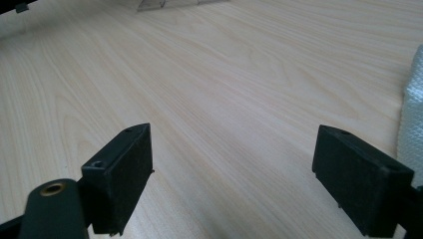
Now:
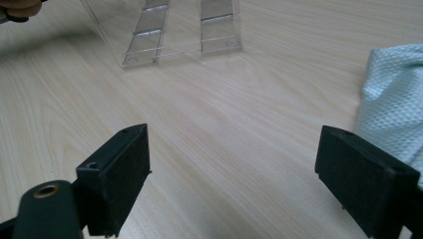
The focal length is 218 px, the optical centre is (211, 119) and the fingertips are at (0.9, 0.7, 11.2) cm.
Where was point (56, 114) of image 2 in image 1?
[71, 106]
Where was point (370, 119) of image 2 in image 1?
[419, 124]
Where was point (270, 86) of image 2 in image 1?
[298, 83]
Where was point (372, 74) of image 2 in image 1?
[419, 73]
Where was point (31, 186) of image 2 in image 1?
[41, 183]
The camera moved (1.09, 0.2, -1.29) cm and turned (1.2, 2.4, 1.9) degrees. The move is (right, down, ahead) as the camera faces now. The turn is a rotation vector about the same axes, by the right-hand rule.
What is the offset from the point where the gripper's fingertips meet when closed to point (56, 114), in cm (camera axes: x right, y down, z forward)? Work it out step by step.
Match in image 1: (71, 106)
Lens distortion: small
Without the rotation = (71, 106) rotated by (-1.2, -2.4, -1.9) degrees = (58, 115)
Parallax in x = 58 - 56 = 2 px, too small to triangulate
Depth: about 22.4 cm
Right of the camera: about -16.1 cm
Down from the camera: about -0.6 cm
Offset = (right, down, depth) - fingertips = (-16.1, -0.6, 22.4) - (0.9, 0.7, 11.2) = (-17.0, -1.3, 11.2) cm
Between the fingers? no
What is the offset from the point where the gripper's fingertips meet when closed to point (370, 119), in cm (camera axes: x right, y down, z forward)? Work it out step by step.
Match in image 1: (419, 124)
Lens distortion: small
Without the rotation = (419, 124) rotated by (-1.2, -2.4, -1.9) degrees = (402, 122)
Parallax in x = 402 - 370 = 32 px
Pixels from centre = 402 - 211 = 191 px
Depth = (focal length * move right - pixels from centre * move ahead) / parallax = (218 * 1.09 - 191 * (-1.29)) / 32 = (237.62 - (-246.39)) / 32 = 484.01 / 32 = 15.1 cm
Right of the camera: about 11.2 cm
Down from the camera: about 0.0 cm
Offset = (right, down, depth) - fingertips = (11.2, 0.0, 15.1) - (0.9, 0.7, 11.2) = (10.3, -0.7, 3.9) cm
Between the fingers? no
